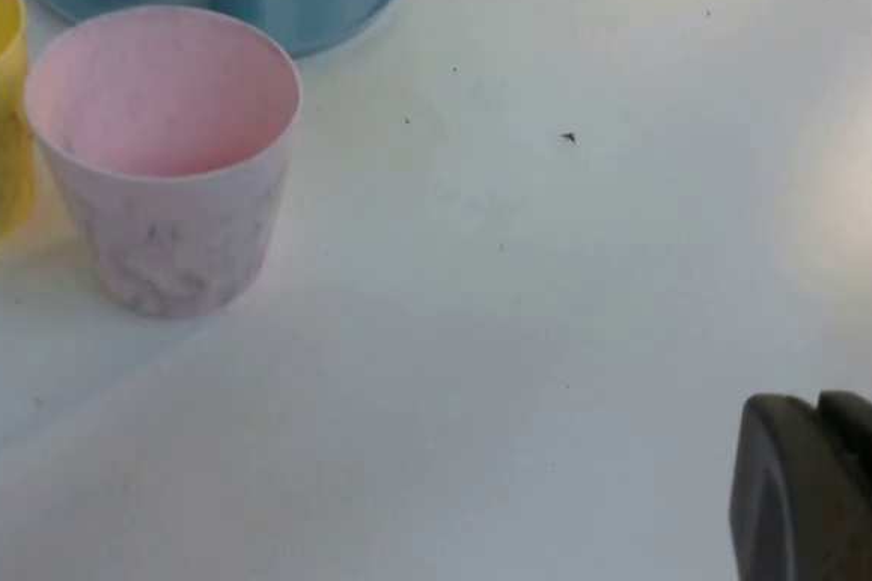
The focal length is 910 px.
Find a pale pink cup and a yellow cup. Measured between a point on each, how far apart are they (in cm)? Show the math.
Pale pink cup: pixel (164, 107), depth ≈ 31.8 cm
Yellow cup: pixel (3, 128), depth ≈ 29.5 cm
Difference across the image ≈ 4.5 cm
Depth difference = 31.8 - 29.5 = 2.3 cm
Straight-line distance = √(difference across the image² + depth difference²) = √(4.5² + 2.3²) = 5.1 cm
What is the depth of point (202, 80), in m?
0.31
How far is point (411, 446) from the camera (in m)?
0.31
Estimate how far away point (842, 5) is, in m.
0.55
